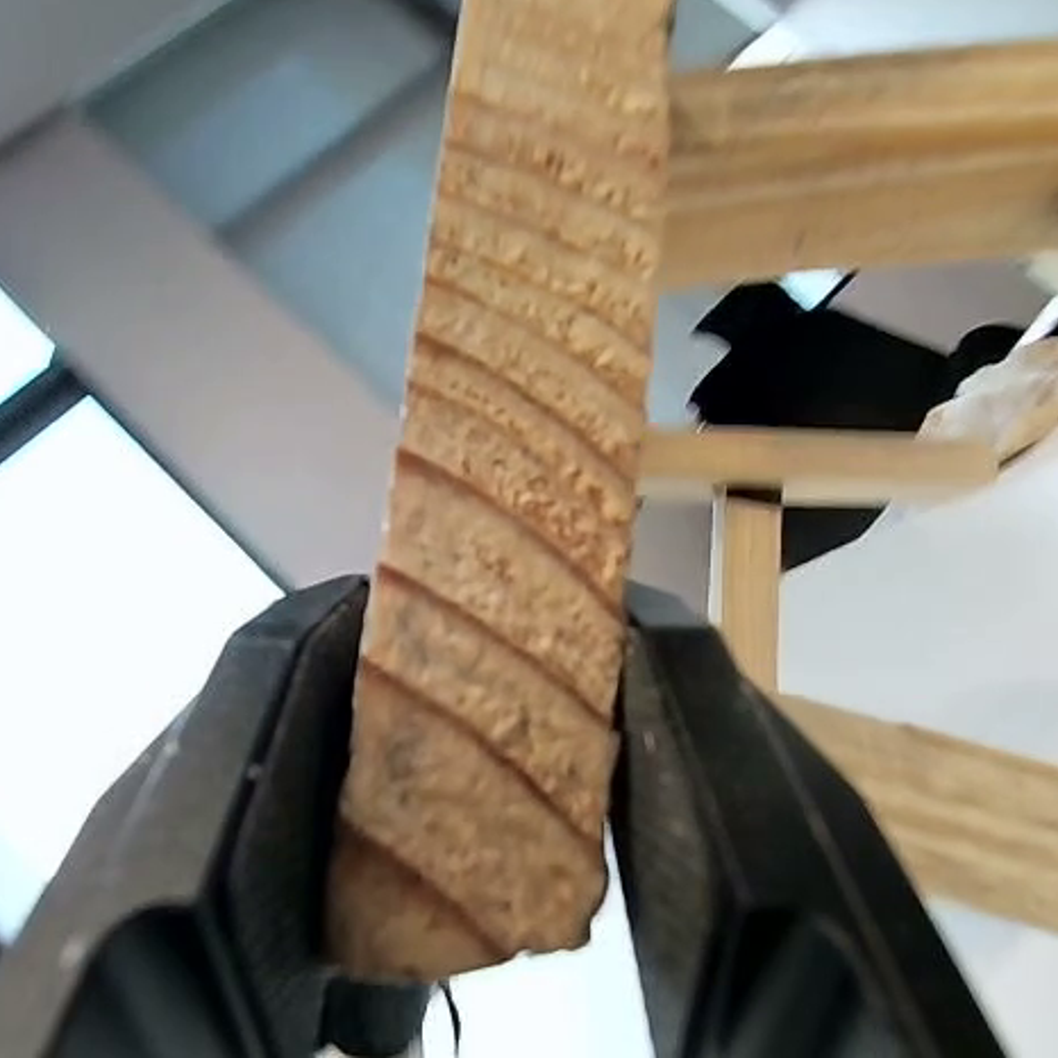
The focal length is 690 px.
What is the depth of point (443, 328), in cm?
8.7
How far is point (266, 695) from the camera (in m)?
0.07
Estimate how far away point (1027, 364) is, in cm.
59.6
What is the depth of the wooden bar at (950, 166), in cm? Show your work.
True span ~ 3.5 cm
Endpoints: (939, 52), (959, 257)
Span in pixels = sqrt((959 - 939)**2 + (257 - 52)**2) = 206 px
Depth = focal length * true span / span in pixels = 690 * 3.5 / 206 = 11.7 cm
